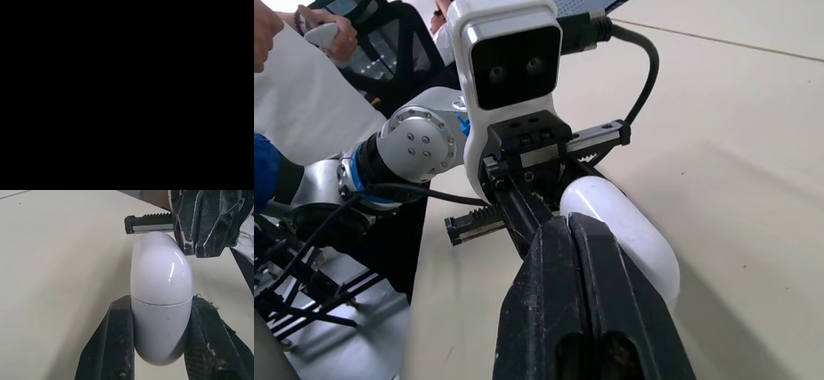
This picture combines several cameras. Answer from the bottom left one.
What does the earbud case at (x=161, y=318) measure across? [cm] approximately 1.9 cm
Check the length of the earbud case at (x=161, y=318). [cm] approximately 4.8 cm
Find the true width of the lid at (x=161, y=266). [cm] approximately 2.0 cm
